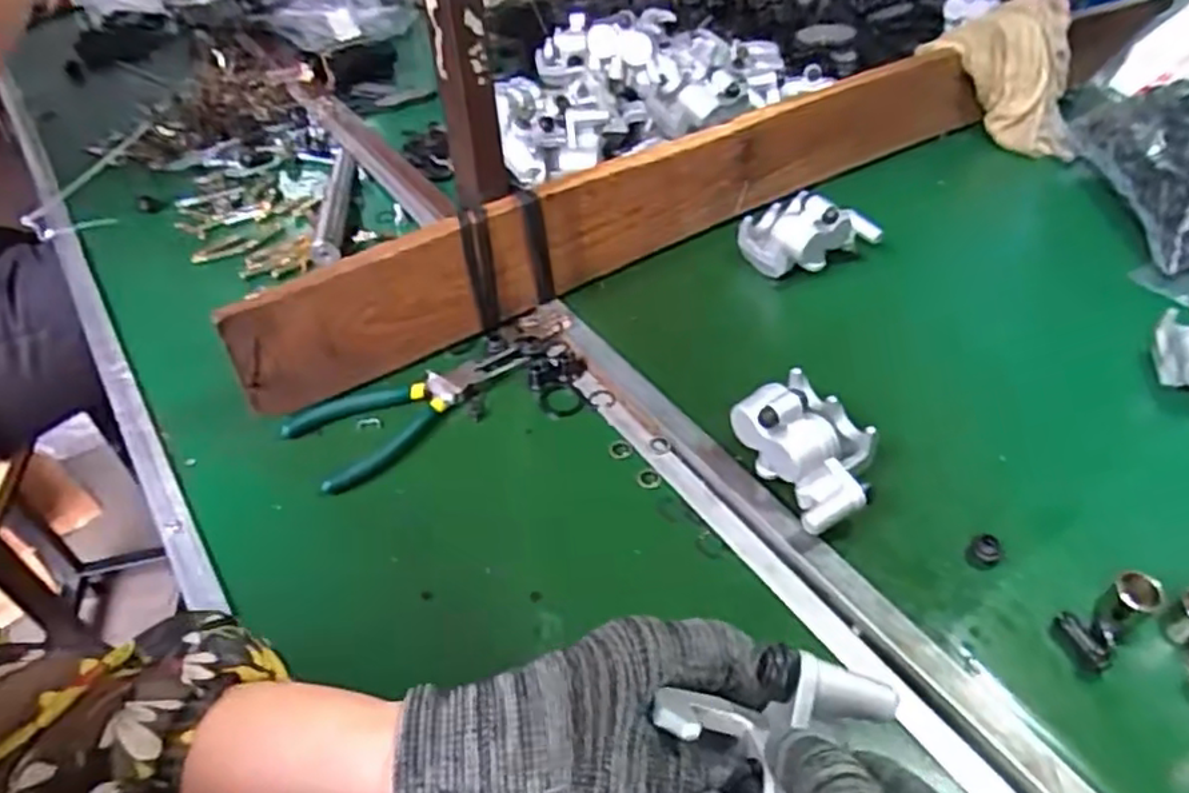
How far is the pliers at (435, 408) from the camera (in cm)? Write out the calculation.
Opposite edges: (281, 436), (529, 354)
Real size across the line of sight ≈ 17.8 cm
Apparent size = √((529 − 281)² + (436 − 354)²) = 261 px
Focal length ≈ 790 px
Distance = focal length × real size ÷ apparent size = 790 × 17.8 ÷ 261 = 53.9 cm
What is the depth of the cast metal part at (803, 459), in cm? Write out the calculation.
Opposite edges: (759, 387), (862, 509)
Real size across the line of sight ≈ 9.8 cm
Apparent size = √((862 − 759)² + (509 − 387)²) = 160 px
Distance = focal length × real size ÷ apparent size = 790 × 9.8 ÷ 160 = 48.4 cm
